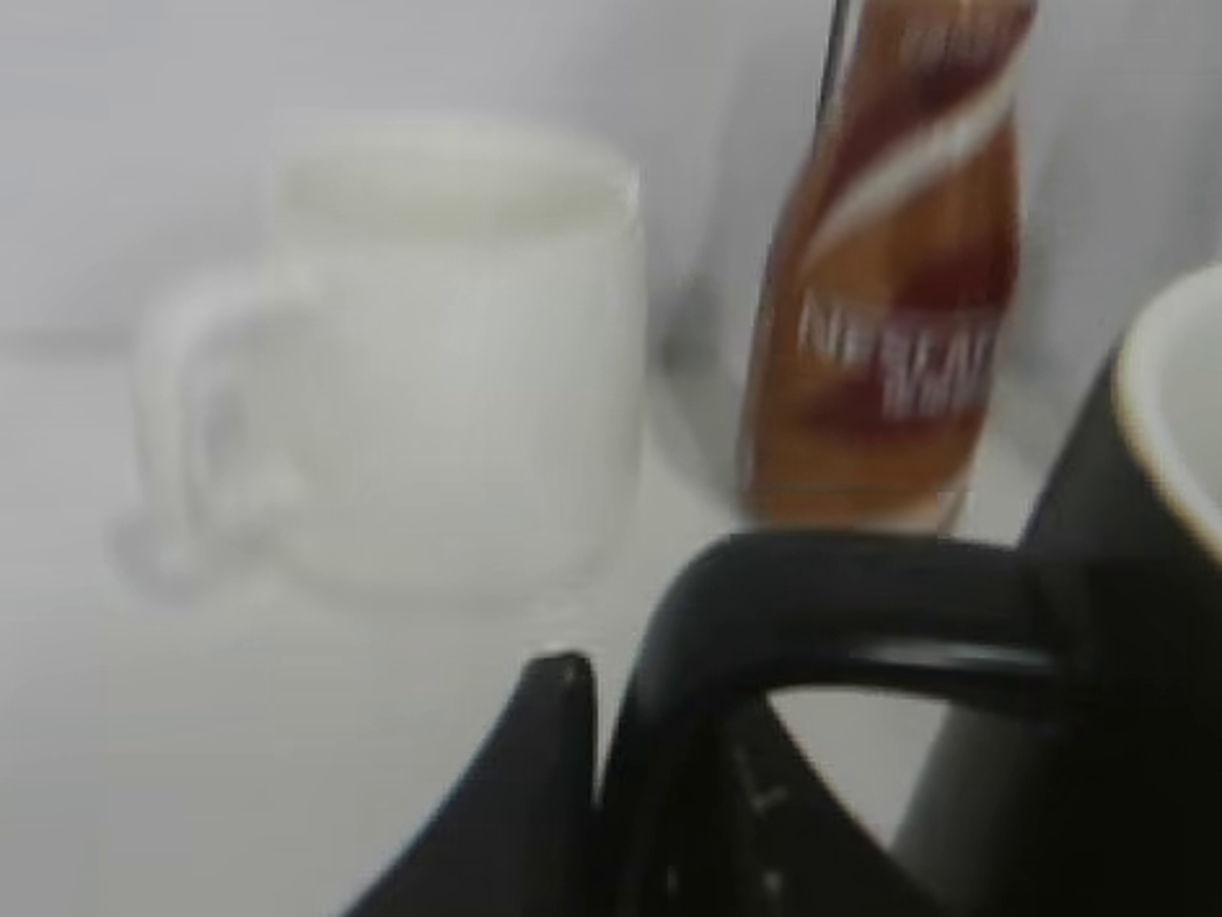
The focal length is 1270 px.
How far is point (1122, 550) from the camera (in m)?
0.088
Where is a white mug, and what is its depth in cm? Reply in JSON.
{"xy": [428, 361], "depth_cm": 24.1}
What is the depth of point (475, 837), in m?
0.085
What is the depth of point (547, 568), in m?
0.272
